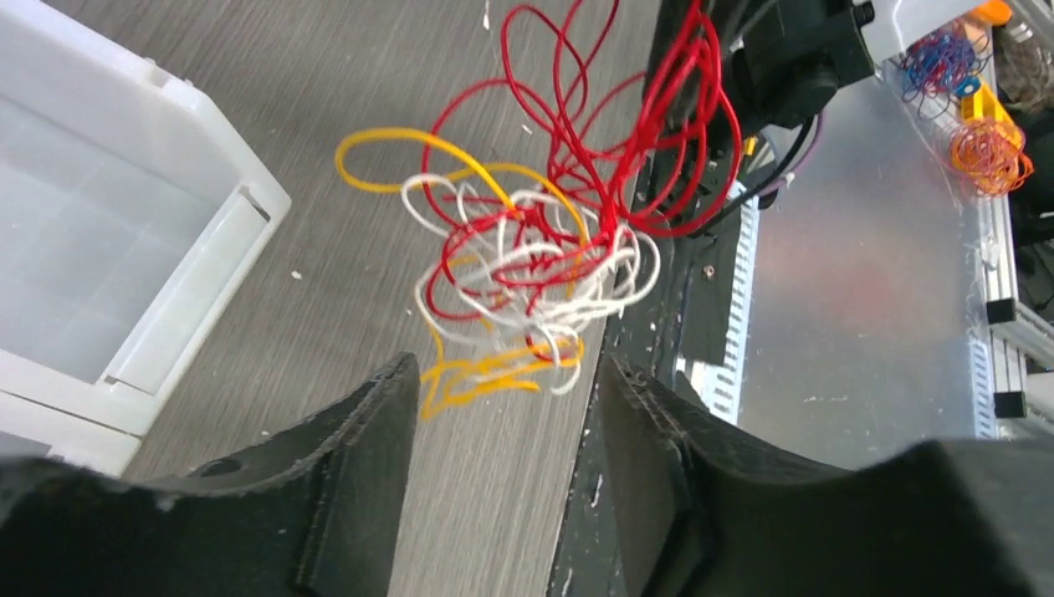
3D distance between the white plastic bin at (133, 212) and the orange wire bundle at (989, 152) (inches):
34
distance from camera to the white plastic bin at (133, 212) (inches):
10
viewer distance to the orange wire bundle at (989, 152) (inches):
26
